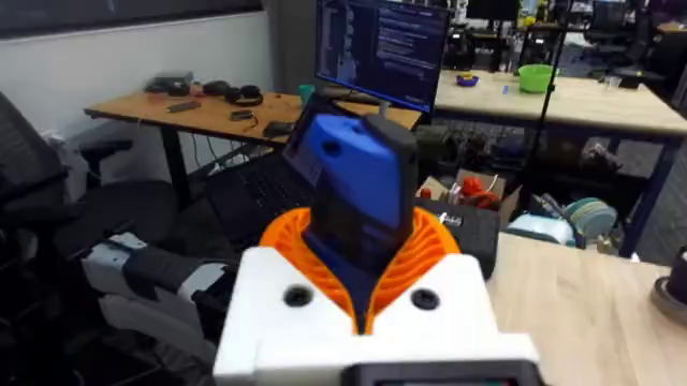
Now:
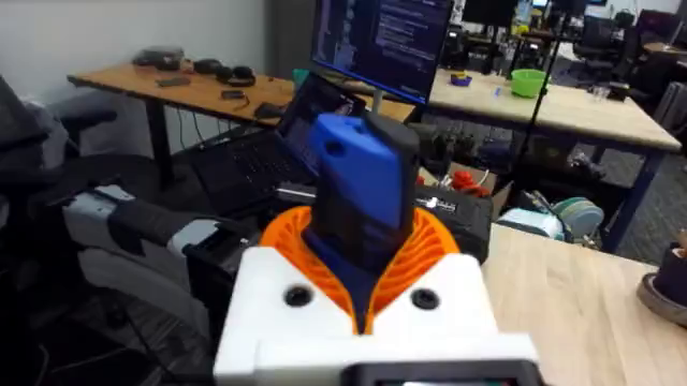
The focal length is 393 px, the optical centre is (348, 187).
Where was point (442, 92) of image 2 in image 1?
[449, 94]
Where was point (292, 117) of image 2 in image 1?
[299, 134]
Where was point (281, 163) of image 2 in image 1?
[290, 185]
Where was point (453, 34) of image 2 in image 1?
[456, 36]
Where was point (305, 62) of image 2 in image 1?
[311, 78]
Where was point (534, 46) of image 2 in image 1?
[539, 41]
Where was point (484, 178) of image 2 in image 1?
[493, 184]
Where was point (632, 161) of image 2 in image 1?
[650, 149]
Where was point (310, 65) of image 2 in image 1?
[316, 81]
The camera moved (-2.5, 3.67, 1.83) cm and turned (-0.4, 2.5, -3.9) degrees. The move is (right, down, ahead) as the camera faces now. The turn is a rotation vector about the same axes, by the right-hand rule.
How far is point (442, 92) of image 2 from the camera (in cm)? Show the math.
In image 1: (449, 94)
Lens distortion: small
With the camera's turn undone = (449, 94) rotated by (0.4, -2.5, 3.9) degrees = (437, 99)
Disparity in y = 99 - 92 = 7 px, too small to triangulate
Depth ≈ 224.3 cm
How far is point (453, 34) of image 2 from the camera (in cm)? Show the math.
In image 1: (456, 36)
Lens distortion: small
With the camera's turn undone = (456, 36) rotated by (0.4, -2.5, 3.9) degrees = (448, 42)
Disparity in y = 42 - 34 = 8 px, too small to triangulate
Depth ≈ 265.5 cm
